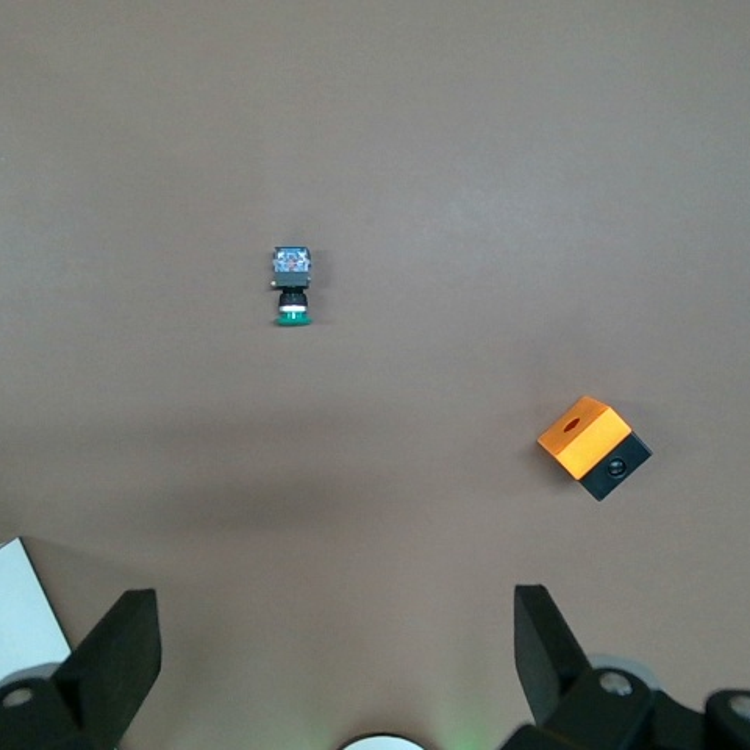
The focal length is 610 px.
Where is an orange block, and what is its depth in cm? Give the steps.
Pixel: (589, 428)
Endpoints: (558, 460), (611, 410)
Size in the image = √((611 - 558)² + (460 - 410)²) = 73 px
True size ≈ 7.0 cm
Distance = focal length · true size / size in the image = 610 · 7.0 / 73 = 58.5 cm
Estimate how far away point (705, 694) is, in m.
0.695
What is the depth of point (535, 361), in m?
0.647
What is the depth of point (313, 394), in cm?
65.4
